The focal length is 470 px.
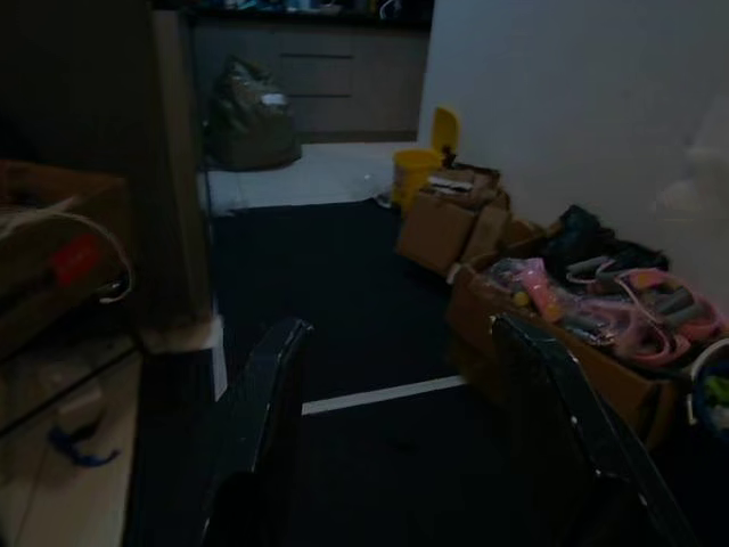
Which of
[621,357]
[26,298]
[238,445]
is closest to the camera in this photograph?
[238,445]

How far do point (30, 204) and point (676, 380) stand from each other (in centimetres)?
133.9

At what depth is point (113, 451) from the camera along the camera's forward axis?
104.2 cm

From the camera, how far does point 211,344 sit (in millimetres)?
1342

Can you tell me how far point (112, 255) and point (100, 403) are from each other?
0.452 m

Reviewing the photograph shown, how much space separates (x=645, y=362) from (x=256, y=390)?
1.048 metres

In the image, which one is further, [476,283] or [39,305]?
[476,283]

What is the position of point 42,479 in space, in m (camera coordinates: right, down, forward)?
(-0.699, 0.442, 0.980)

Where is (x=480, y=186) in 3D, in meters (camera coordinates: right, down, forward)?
(0.374, -0.293, 1.599)

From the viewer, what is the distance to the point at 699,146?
1.058m

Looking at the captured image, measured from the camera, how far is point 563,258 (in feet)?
3.872

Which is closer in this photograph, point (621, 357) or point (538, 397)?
point (538, 397)

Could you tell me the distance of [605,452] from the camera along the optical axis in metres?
0.068

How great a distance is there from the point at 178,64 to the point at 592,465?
47.21 inches

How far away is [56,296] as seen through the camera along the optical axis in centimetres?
79.8

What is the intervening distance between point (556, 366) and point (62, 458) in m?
1.249

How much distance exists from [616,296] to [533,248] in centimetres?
28.2

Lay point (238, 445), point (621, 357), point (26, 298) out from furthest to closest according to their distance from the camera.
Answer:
point (621, 357), point (26, 298), point (238, 445)

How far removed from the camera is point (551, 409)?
79mm

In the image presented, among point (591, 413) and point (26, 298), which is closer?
point (591, 413)

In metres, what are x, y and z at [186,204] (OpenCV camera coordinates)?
(-0.489, -0.177, 1.226)

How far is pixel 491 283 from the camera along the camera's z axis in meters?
1.064

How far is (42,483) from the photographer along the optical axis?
0.973 metres
